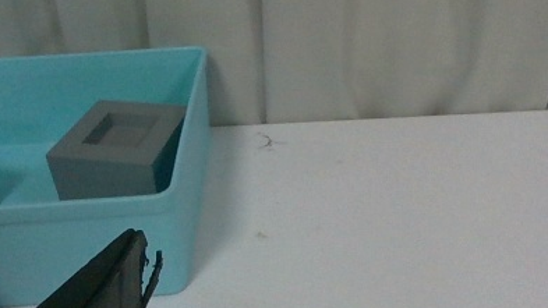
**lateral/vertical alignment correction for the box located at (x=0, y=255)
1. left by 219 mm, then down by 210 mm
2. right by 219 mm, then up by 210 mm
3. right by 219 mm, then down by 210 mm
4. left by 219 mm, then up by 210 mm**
1

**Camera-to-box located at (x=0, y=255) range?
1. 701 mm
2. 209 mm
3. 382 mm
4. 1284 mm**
3

